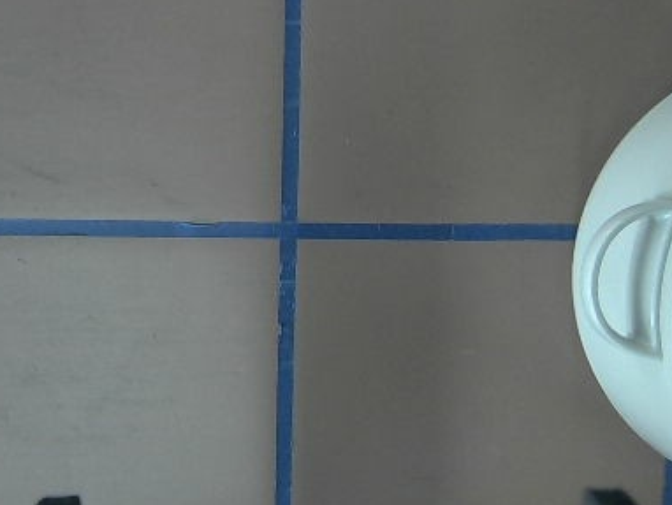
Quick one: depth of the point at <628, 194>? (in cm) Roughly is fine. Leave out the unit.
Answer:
43
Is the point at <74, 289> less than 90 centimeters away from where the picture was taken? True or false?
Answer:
True
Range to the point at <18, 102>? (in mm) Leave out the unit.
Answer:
454
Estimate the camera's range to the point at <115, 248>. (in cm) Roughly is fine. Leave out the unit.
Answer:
47
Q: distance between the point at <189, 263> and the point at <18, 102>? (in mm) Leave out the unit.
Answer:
136
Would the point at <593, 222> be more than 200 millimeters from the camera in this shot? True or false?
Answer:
True
